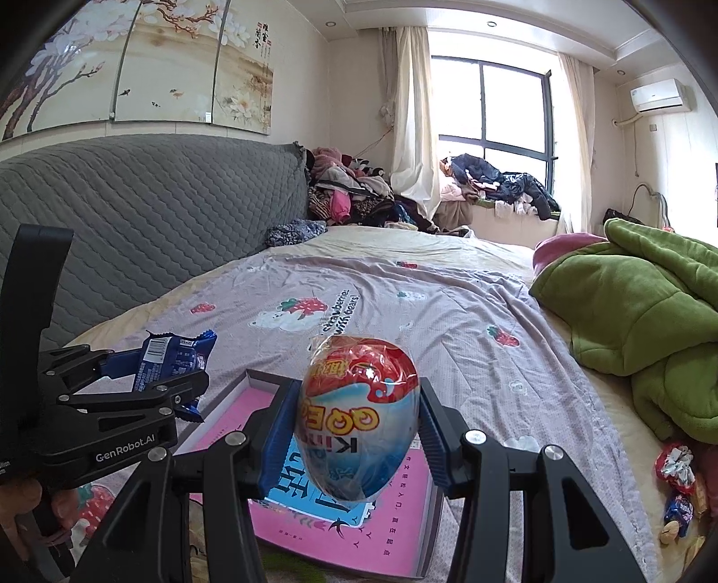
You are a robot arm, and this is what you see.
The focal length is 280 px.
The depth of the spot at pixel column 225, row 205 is 103.7 cm.
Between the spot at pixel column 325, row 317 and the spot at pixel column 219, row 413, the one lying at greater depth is the spot at pixel column 325, row 317.
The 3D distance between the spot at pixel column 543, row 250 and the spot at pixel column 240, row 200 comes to 123.0 cm.
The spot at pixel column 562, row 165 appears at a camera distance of 212.8 cm.
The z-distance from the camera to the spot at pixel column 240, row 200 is 112.3 cm.
